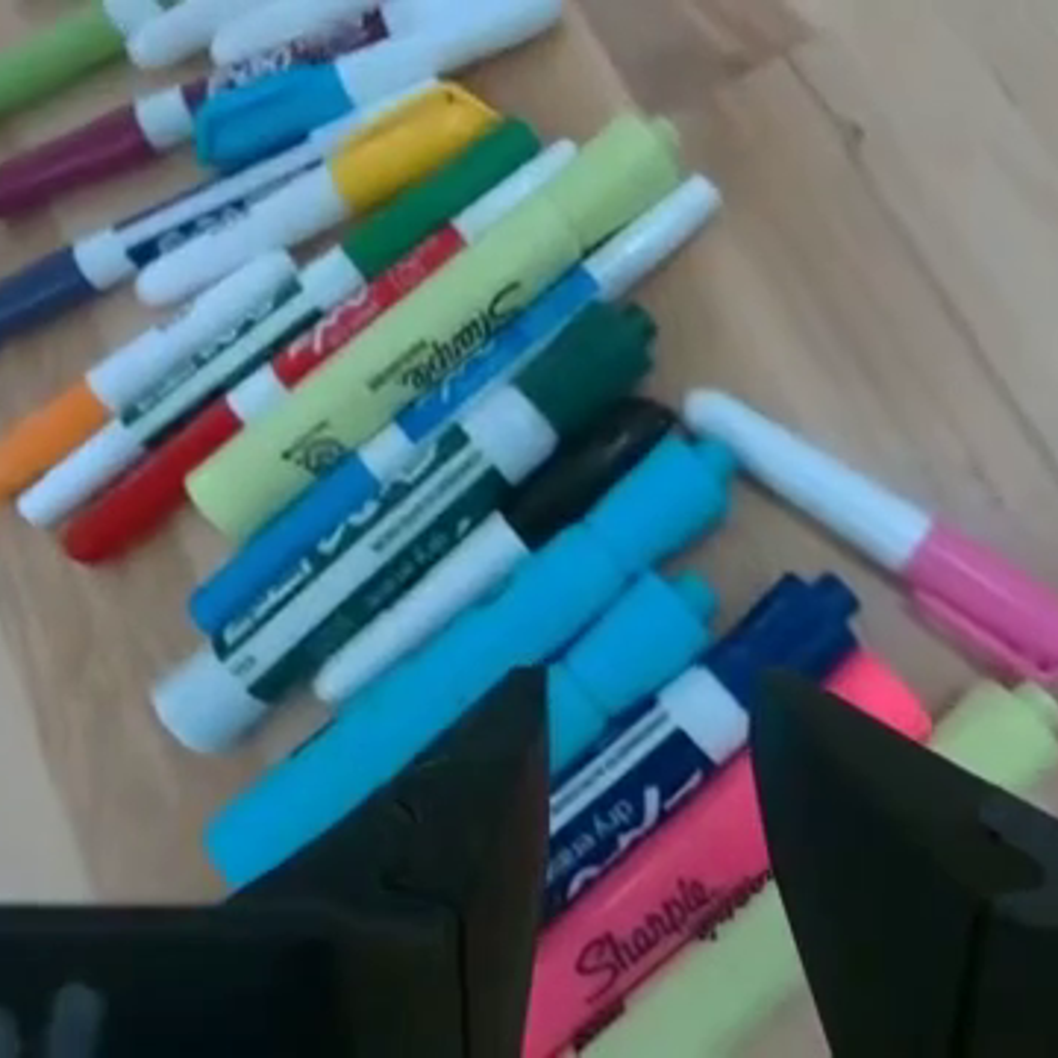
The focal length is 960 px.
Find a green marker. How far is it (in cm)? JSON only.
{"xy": [433, 327], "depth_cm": 19.3}
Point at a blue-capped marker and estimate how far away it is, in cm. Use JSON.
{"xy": [636, 780], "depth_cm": 16.9}
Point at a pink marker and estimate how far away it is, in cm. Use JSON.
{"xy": [988, 606], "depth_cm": 16.8}
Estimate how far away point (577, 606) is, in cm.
17.7
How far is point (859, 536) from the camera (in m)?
0.176
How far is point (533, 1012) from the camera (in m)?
0.167
